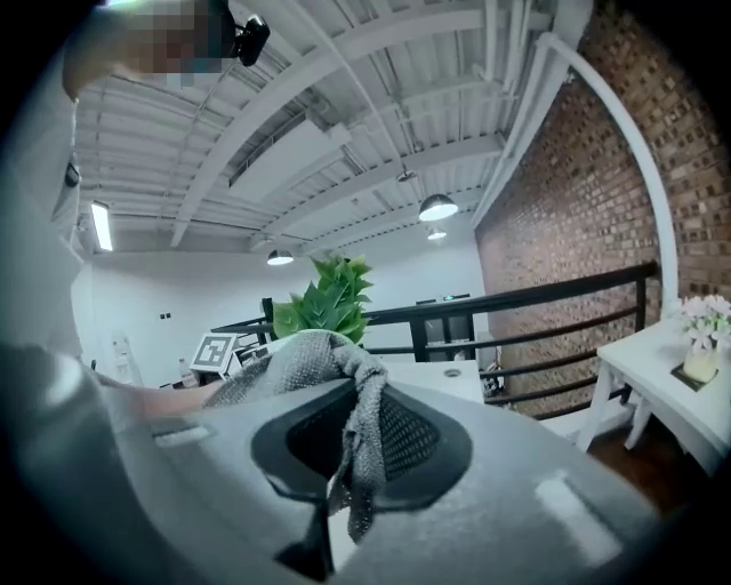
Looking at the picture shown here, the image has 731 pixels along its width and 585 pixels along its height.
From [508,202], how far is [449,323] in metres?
4.85

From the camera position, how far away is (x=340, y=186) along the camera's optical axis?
8.955 feet

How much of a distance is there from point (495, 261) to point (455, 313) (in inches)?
165.24

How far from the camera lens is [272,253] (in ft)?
10.33

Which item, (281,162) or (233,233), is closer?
(281,162)

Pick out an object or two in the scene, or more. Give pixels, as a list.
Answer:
- gray cloth (364, 419)

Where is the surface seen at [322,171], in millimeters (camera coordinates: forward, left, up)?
(2329, 678, 1926)

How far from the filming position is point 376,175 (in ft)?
8.08

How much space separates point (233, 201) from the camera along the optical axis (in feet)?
7.72

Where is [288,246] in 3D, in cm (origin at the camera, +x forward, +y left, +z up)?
(522.7, 251.9, 158.8)

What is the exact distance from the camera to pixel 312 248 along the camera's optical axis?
559.3cm

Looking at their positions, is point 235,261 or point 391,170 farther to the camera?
point 235,261

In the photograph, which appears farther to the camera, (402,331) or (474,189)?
(402,331)

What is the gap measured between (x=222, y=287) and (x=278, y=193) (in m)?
2.80

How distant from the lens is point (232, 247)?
11.904ft

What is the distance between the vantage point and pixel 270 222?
11.630ft

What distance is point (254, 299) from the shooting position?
162.31 inches

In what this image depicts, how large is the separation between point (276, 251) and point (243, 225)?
1291mm
